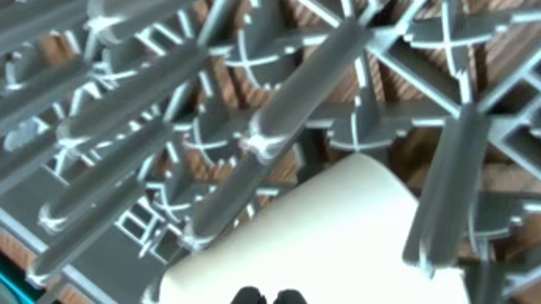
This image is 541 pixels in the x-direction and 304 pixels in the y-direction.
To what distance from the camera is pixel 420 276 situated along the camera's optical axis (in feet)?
0.513

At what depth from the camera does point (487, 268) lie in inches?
8.54

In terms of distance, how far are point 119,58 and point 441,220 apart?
162mm

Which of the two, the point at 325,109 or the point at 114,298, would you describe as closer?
the point at 325,109

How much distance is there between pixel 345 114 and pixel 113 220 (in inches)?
5.58

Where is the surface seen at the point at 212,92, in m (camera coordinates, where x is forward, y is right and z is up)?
(0.234, -0.027, 0.028)

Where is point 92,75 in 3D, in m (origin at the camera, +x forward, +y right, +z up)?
(0.262, -0.093, 0.040)

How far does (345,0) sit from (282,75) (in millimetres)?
45

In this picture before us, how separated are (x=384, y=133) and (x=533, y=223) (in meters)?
0.076

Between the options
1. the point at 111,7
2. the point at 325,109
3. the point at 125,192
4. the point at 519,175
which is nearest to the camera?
the point at 111,7

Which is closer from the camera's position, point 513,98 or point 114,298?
point 513,98

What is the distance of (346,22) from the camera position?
0.587 ft

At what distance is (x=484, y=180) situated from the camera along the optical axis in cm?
20.8

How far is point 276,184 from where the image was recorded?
0.253 m

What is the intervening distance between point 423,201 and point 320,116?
79mm

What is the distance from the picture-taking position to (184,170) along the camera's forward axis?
0.271 m

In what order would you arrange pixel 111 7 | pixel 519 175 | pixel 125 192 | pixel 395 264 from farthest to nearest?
pixel 125 192
pixel 519 175
pixel 395 264
pixel 111 7

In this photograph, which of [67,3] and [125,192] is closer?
[67,3]

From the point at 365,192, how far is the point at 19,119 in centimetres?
15.9

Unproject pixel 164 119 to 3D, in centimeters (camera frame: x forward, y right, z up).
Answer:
(25.6, -5.4, 1.7)

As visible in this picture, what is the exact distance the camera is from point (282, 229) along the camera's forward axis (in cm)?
17.1

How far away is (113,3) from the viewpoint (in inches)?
5.19

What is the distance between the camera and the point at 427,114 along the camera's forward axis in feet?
0.639
